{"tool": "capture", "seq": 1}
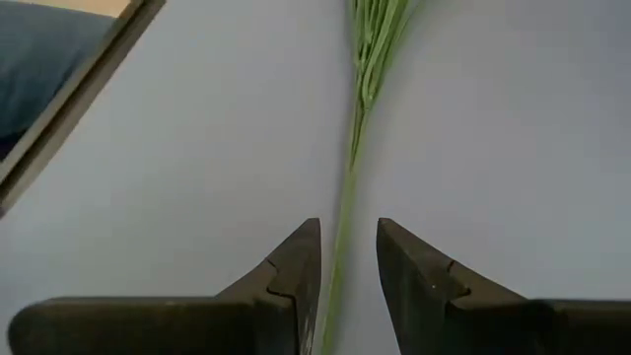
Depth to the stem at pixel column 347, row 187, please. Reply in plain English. The stem at pixel column 347, row 187 appears at a camera distance of 5.4 inches.
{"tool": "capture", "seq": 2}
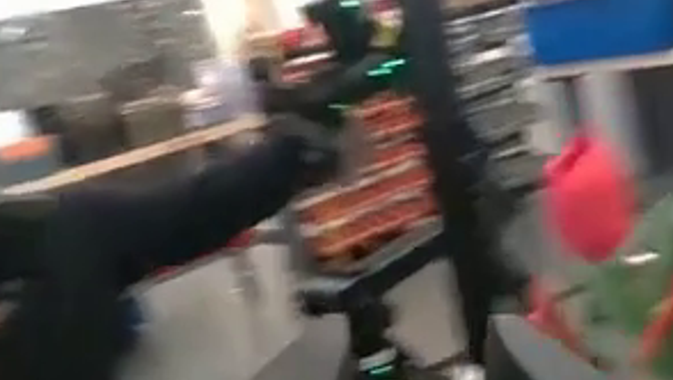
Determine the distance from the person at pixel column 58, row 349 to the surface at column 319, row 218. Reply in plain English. The vector from the person at pixel column 58, row 349 to the surface at column 319, row 218 has a length of 116.3 inches.
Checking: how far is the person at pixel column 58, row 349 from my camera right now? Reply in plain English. Relative to the camera, the person at pixel column 58, row 349 sits at a depth of 32.0 inches.
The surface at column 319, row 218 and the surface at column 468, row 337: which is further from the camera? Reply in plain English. Of the surface at column 319, row 218 and the surface at column 468, row 337, the one farther from the camera is the surface at column 319, row 218.
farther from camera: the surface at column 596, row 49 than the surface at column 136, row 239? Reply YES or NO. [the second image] YES
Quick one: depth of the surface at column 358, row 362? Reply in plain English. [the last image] The distance from the camera to the surface at column 358, row 362 is 33.0 inches.
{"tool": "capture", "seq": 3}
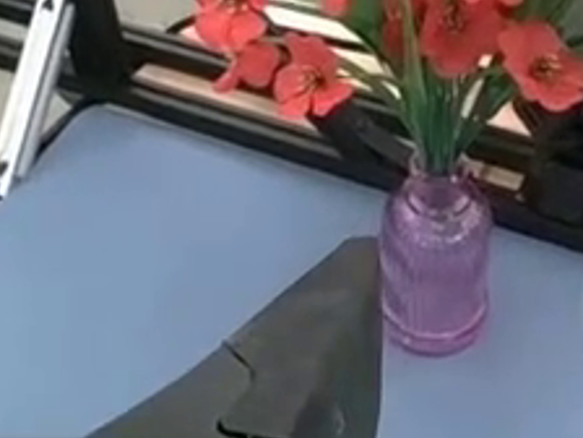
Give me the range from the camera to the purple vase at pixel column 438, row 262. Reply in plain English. From the viewpoint of this photo, the purple vase at pixel column 438, row 262 is 17.2 inches away.
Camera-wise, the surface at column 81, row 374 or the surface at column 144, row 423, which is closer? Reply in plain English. Between the surface at column 144, row 423 and the surface at column 81, row 374, the nearer to the camera turns out to be the surface at column 144, row 423.
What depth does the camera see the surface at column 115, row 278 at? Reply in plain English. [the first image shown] The distance between the lens and the surface at column 115, row 278 is 5.0 inches.
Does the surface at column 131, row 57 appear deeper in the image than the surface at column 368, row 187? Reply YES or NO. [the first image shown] YES
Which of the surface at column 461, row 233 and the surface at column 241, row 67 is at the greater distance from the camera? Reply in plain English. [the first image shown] Checking the surface at column 461, row 233 against the surface at column 241, row 67, the farther from the camera turns out to be the surface at column 241, row 67.
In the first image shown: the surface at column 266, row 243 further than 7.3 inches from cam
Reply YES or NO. NO
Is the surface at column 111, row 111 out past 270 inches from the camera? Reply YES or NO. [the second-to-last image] NO
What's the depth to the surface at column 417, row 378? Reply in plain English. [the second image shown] The surface at column 417, row 378 sits 33.2 inches from the camera.
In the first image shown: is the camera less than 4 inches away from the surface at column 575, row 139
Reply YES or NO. NO
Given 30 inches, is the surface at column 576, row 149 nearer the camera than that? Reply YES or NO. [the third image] YES
